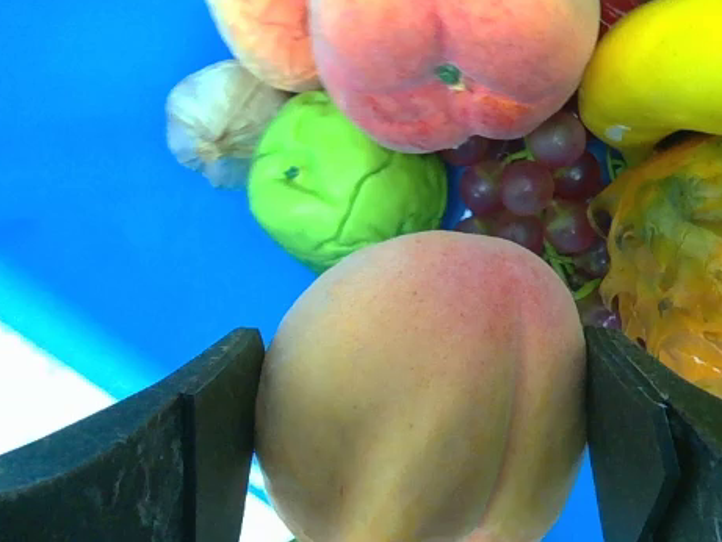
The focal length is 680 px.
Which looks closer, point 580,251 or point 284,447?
point 284,447

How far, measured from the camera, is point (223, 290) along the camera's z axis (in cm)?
22.4

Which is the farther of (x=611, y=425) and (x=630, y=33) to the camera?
(x=630, y=33)

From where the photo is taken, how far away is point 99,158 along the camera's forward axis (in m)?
0.241

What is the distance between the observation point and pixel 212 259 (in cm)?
23.8

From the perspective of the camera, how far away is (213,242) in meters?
0.246

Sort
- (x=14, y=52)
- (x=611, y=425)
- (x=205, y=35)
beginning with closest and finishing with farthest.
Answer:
(x=611, y=425) → (x=14, y=52) → (x=205, y=35)

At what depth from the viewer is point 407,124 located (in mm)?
189

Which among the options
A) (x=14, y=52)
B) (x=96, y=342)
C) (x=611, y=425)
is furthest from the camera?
(x=14, y=52)

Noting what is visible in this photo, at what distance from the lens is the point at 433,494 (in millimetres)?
113

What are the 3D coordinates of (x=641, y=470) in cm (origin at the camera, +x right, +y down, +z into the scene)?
(4.1, 2.9, 9.4)

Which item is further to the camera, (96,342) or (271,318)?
(271,318)

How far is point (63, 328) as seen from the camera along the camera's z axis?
188mm

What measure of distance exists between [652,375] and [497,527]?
0.133 feet

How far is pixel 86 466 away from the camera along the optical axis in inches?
3.21

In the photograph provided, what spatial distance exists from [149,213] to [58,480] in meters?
0.176

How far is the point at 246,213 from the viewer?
26.8cm

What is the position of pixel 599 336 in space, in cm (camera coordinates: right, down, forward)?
(4.7, 1.3, 12.9)

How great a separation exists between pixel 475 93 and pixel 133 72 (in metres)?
0.129

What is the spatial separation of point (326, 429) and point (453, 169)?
0.146 meters

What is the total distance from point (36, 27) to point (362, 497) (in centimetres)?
17.0

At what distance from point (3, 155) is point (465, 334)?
16.0cm

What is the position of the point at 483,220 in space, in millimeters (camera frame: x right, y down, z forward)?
(43, -18, 235)
